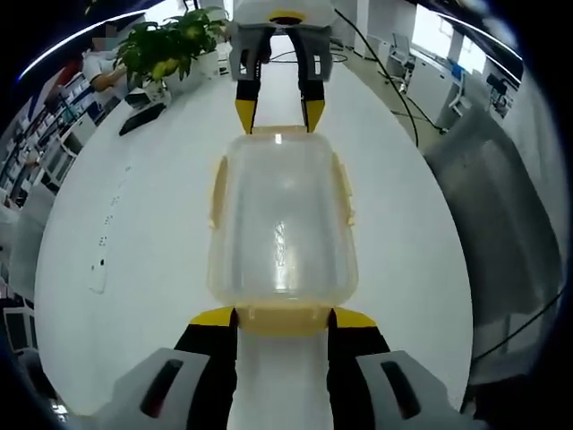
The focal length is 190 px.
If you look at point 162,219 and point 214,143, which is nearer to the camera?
point 162,219

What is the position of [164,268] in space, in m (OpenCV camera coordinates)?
(-0.152, 0.060, 0.203)

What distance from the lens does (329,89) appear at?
0.390m

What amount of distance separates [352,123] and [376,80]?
10.906 ft

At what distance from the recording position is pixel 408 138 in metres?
0.299

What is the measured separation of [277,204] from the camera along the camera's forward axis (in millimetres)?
222

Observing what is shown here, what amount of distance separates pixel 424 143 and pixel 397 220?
2.096 meters

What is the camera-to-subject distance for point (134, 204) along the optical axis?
0.829 feet

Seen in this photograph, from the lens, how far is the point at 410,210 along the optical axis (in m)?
0.225

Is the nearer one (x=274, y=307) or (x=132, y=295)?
(x=274, y=307)

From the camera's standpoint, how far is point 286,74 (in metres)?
0.447

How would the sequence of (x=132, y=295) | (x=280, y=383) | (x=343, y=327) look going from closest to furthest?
(x=343, y=327)
(x=280, y=383)
(x=132, y=295)

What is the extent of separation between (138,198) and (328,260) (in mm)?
318

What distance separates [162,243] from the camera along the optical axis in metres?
0.219

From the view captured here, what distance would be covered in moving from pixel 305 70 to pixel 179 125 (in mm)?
340

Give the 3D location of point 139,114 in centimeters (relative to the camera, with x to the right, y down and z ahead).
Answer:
(-47.3, -35.3, 40.9)

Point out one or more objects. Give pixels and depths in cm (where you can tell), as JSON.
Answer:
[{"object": "clear container", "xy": [283, 224]}, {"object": "white table", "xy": [134, 251], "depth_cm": 21.4}]

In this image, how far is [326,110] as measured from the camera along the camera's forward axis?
1.103 feet
